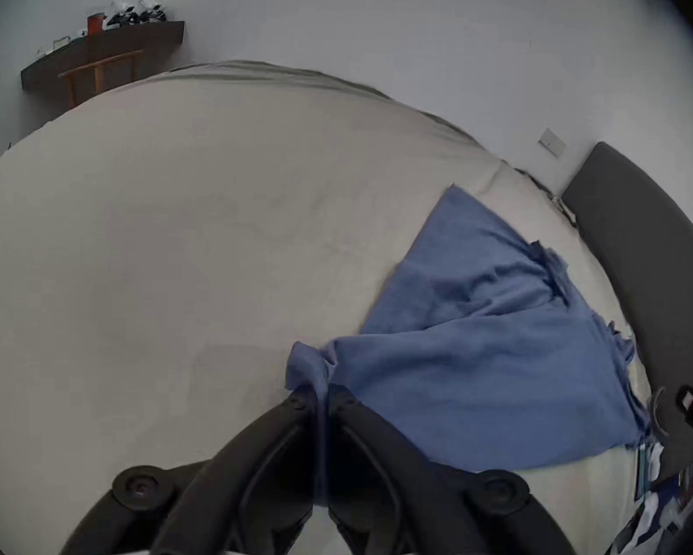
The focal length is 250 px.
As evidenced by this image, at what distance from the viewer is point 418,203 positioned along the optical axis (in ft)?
1.058

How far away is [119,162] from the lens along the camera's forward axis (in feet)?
0.653

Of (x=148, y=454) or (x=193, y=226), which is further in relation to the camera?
(x=193, y=226)

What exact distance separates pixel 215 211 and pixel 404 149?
409 millimetres

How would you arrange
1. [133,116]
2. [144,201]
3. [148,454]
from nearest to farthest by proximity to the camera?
1. [148,454]
2. [144,201]
3. [133,116]

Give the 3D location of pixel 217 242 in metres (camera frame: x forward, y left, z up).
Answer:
(0.179, 0.101, 0.028)

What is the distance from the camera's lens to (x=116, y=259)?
137mm

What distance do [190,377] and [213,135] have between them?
323 millimetres

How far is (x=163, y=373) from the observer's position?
0.367 ft

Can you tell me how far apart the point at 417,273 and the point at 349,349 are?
0.108 m

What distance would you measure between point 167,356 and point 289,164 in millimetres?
250

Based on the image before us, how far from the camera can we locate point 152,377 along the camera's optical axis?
0.107 meters

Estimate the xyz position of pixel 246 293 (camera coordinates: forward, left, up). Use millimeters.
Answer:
(162, 68, -11)

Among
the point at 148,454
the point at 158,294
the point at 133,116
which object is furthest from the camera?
the point at 133,116

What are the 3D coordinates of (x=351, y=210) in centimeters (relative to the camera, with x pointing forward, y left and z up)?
(25.9, -0.6, 7.1)

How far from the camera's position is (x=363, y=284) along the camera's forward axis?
0.660 ft

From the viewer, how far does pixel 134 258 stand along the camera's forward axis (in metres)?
0.144

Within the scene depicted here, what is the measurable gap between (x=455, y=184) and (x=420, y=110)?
842 millimetres

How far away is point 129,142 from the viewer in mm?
228

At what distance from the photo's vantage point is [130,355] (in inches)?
4.26

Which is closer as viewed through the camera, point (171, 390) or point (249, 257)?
point (171, 390)

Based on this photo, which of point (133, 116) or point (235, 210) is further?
point (133, 116)

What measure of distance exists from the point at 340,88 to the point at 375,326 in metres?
0.943
